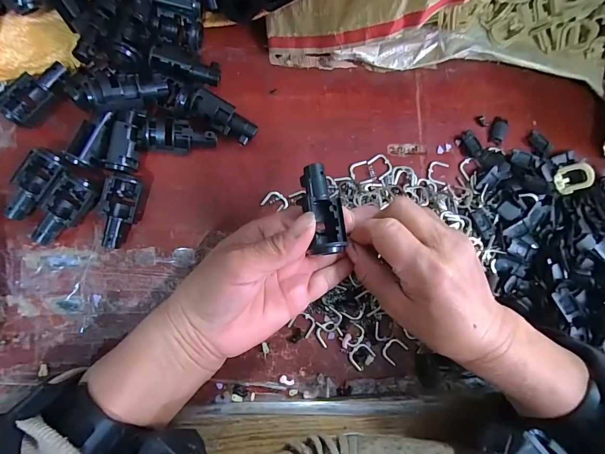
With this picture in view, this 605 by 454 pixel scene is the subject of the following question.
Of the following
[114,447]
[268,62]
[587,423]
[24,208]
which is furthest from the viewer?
[268,62]

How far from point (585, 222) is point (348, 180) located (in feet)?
0.646

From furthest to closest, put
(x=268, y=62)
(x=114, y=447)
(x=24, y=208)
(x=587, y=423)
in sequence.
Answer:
1. (x=268, y=62)
2. (x=24, y=208)
3. (x=587, y=423)
4. (x=114, y=447)

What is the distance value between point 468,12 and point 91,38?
296mm

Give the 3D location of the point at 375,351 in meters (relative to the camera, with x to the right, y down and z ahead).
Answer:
(0.057, 0.099, 0.276)

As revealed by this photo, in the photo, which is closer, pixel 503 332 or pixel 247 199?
pixel 503 332

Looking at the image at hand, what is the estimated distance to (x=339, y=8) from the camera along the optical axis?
9.51 inches

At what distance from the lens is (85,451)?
17.0 centimetres

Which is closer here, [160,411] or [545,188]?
[160,411]

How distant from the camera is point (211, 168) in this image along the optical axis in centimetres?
26.8

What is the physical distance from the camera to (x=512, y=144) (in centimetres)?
31.5

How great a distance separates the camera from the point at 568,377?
8.30 inches

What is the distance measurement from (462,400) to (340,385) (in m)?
0.093

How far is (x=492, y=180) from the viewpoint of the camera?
0.297 m

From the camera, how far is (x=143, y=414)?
0.186 meters

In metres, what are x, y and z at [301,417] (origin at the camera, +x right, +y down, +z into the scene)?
(-0.002, 0.137, 0.248)

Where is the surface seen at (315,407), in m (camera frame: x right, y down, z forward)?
(0.009, 0.132, 0.252)

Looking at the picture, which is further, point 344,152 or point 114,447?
point 344,152

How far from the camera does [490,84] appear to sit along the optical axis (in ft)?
1.040

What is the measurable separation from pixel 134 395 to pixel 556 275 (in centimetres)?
31.1

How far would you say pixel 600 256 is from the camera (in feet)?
0.952

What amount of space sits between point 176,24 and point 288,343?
0.264m

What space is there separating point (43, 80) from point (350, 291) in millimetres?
275
